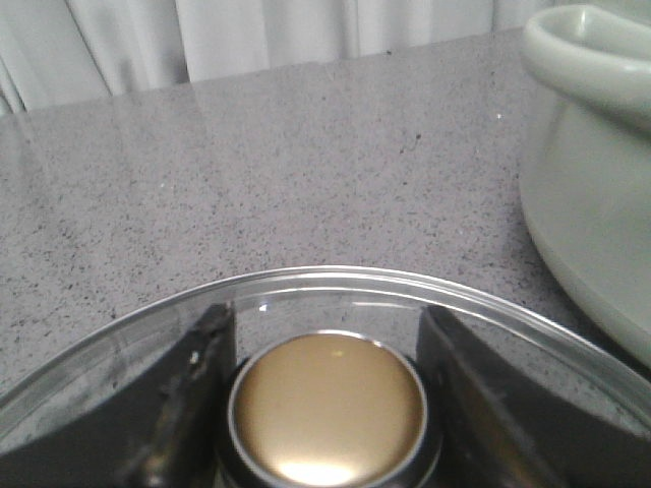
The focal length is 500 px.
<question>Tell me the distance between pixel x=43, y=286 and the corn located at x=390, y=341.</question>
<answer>This photo doesn't show any corn.</answer>
<question>Camera distance of the lid knob?</question>
<answer>Relative to the camera, the lid knob sits at a depth of 0.085 m.</answer>
<question>Pixel x=320, y=241 — depth?</question>
<answer>The distance from the camera to pixel x=320, y=241 is 0.276 m.</answer>
<question>Depth comparison between pixel x=379, y=21 and pixel x=142, y=220: which is farther?</question>
<answer>Out of pixel x=379, y=21 and pixel x=142, y=220, the one further from the camera is pixel x=379, y=21.</answer>
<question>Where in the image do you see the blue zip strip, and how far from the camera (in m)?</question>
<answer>I don't see any blue zip strip in this image.</answer>
